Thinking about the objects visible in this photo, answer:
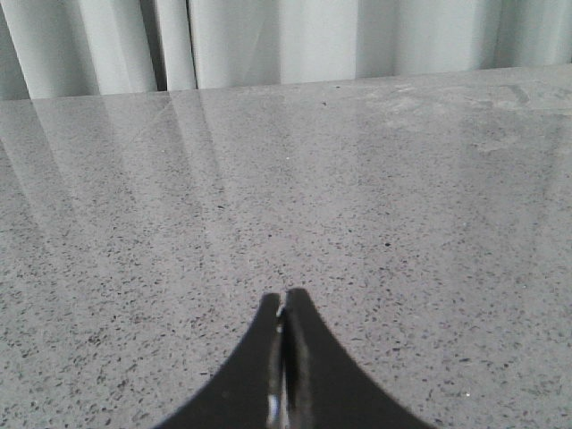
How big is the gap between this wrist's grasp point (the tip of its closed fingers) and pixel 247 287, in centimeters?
12.9

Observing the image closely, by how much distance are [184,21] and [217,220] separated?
40.0cm

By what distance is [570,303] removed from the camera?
214mm

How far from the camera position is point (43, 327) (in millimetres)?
228

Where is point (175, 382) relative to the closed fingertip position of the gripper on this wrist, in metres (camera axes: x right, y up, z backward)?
(-0.049, -0.045, -0.074)

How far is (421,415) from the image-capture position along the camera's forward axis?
0.169 m

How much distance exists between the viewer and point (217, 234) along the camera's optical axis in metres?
0.293

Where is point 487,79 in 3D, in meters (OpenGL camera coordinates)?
(0.264, 0.161, -0.572)

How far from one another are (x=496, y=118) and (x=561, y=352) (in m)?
0.310

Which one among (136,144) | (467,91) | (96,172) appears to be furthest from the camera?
(467,91)

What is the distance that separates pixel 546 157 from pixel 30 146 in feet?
1.640

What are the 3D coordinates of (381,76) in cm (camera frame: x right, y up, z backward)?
(14.2, 18.5, -63.9)

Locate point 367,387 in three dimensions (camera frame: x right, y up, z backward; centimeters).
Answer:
(1.4, -2.9, -7.1)

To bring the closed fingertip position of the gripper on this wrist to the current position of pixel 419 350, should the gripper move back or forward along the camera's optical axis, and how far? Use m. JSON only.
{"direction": "forward", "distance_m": 0.079}

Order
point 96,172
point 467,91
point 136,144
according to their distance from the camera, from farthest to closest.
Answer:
point 467,91, point 136,144, point 96,172

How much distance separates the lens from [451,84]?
0.564 m

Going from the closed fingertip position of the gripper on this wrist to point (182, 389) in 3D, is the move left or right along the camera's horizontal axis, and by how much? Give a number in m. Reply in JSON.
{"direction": "left", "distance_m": 0.045}

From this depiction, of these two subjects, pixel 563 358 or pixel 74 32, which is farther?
pixel 74 32

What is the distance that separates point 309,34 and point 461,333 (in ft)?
1.646

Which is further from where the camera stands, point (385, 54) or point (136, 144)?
point (385, 54)

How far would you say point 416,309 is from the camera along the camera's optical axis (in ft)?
0.715

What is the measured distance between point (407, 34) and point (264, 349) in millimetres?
611

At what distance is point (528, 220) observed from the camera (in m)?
0.279

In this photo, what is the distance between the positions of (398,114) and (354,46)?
180 mm

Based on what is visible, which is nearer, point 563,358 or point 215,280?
point 563,358

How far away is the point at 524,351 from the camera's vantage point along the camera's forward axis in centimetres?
19.1

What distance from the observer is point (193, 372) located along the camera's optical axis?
0.195m
